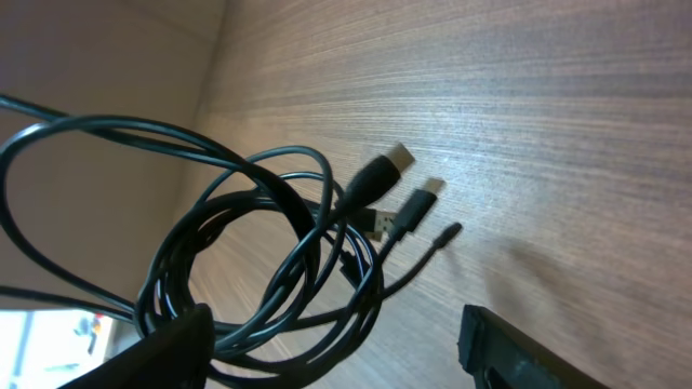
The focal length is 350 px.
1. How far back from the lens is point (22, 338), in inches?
73.6 in
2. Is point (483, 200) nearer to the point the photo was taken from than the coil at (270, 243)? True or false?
true
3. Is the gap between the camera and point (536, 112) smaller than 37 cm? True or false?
true
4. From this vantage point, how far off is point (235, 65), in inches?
26.7 in
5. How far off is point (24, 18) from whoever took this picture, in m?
0.619 m
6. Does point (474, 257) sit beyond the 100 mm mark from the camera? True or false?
true
